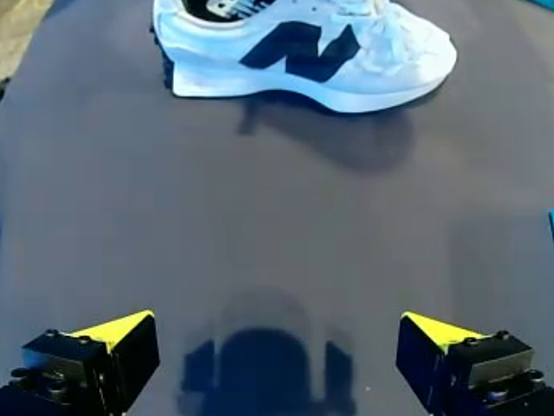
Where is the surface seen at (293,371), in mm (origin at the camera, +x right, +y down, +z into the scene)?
(12, 125, 237)

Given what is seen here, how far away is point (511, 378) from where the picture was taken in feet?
0.220

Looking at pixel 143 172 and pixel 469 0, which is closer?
pixel 143 172

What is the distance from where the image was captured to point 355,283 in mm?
259

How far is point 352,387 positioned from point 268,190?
0.176 m

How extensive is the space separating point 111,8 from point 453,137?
0.449 m

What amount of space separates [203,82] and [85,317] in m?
0.235

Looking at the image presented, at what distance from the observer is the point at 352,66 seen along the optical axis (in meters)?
0.267

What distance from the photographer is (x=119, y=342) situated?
79 millimetres

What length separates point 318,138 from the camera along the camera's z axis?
0.297 meters

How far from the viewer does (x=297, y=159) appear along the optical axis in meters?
0.290

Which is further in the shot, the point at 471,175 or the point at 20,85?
the point at 20,85

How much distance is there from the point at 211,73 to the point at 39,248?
230 mm

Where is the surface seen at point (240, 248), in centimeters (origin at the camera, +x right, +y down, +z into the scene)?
(-2.9, 3.2, 26.6)

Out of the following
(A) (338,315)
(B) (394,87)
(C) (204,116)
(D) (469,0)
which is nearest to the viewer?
(A) (338,315)

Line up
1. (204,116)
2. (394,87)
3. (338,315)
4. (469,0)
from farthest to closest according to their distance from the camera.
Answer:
(469,0) > (204,116) > (394,87) > (338,315)

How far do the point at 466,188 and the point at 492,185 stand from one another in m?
0.034

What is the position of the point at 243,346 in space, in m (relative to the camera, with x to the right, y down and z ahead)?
(-0.026, 0.106, 0.243)

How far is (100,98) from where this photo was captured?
309 millimetres

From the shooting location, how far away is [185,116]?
0.303 metres

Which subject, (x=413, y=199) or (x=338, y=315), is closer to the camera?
(x=338, y=315)

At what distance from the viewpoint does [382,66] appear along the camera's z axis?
0.265 m

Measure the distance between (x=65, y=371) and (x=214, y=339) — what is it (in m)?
0.195
